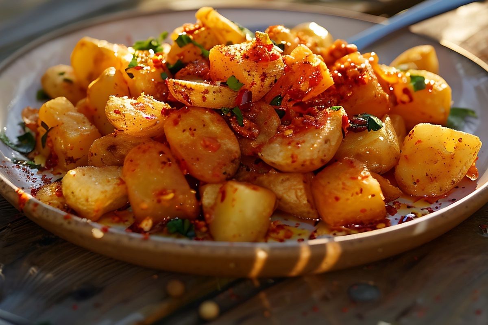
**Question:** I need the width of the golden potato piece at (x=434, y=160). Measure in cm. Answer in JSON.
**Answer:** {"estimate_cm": 3.7}

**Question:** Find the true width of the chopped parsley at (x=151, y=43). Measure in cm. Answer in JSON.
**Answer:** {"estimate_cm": 1.0}

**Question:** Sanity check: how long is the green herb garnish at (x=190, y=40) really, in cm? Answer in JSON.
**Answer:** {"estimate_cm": 2.0}

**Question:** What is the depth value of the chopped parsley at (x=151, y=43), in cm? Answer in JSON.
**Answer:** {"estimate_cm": 43.7}

